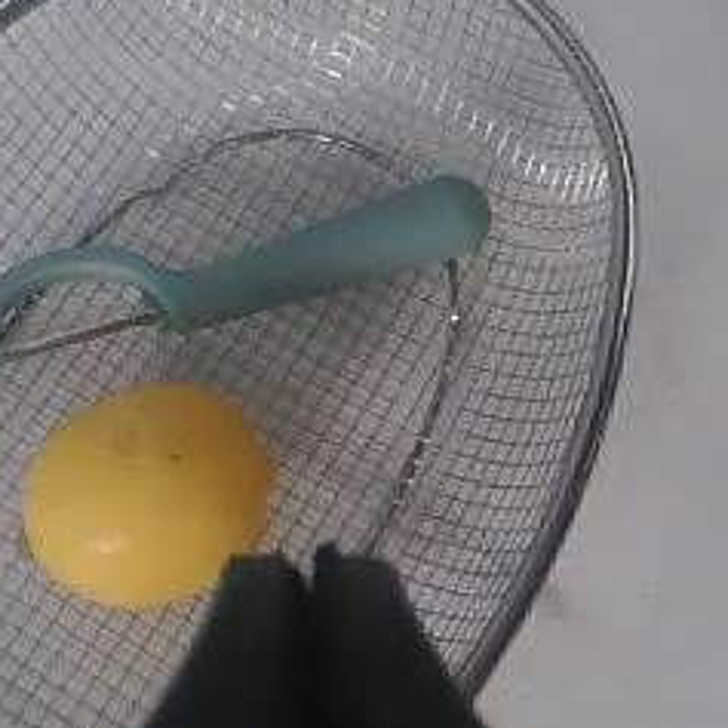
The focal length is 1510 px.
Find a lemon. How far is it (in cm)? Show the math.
Pixel: (152, 483)
Endpoints: (26, 496), (268, 496)
Apparent size = 268 - 26 = 242 px
True size ≈ 6.1 cm
Depth = focal length × true size / apparent size = 1510 × 6.1 / 242 = 38.1 cm
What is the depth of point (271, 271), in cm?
42.8
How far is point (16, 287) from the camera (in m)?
0.441
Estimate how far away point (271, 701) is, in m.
0.092
